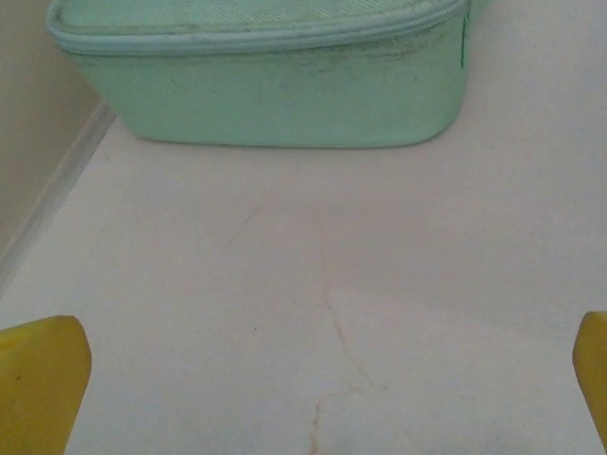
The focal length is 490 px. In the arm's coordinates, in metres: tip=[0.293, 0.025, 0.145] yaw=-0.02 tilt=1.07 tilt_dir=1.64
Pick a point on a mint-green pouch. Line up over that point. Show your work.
Mint-green pouch: at (284, 25)
Going straight down, the gripper lands at: (385, 423)
Error right in the image ≈ -0.025 m
Error up in the image ≈ 0.145 m
Image right, in the arm's axes = (cos(yaw), sin(yaw)) = (cos(-0.02), sin(-0.02)) = (1.000, -0.020)
Image up, in the arm's axes = (-sin(yaw), cos(yaw)) = (0.020, 1.000)
Move = error right × image right + error up × image up = -0.025 × (1.000, -0.020) + 0.145 × (0.020, 1.000) = (-0.022, 0.145) m
Goal = tip + move = (0.293, 0.025) + (-0.022, 0.145) = (0.271, 0.170) m
Distance to move = √((-0.022)² + 0.145²) = 0.147 m
Lined up already (within 0.02 m)? 0.147 ≥ 0.02, so no
